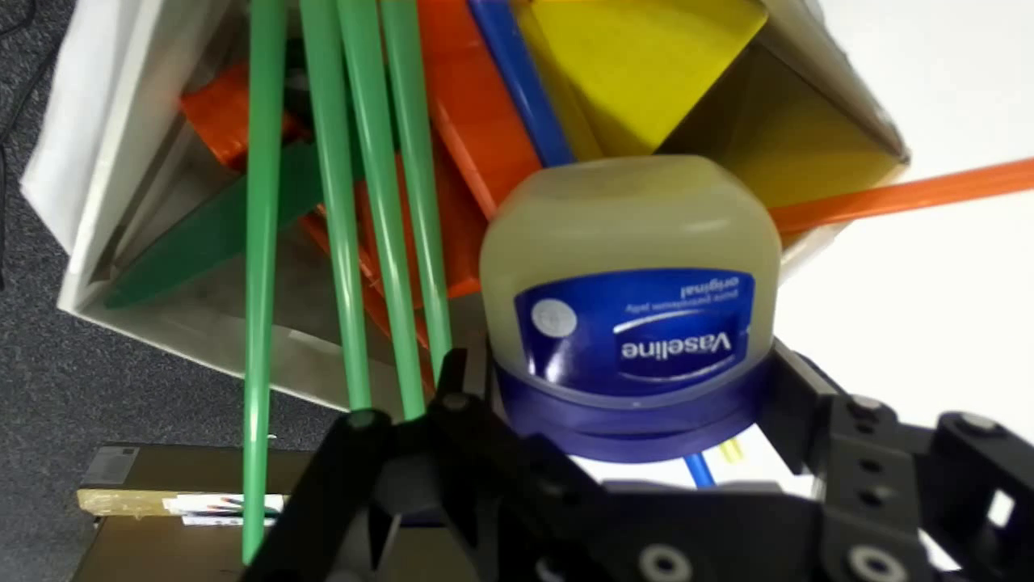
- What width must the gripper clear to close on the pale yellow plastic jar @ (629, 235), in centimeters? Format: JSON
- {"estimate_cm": 6.9}
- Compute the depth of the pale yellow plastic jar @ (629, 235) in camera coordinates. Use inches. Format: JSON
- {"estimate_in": 4.7}
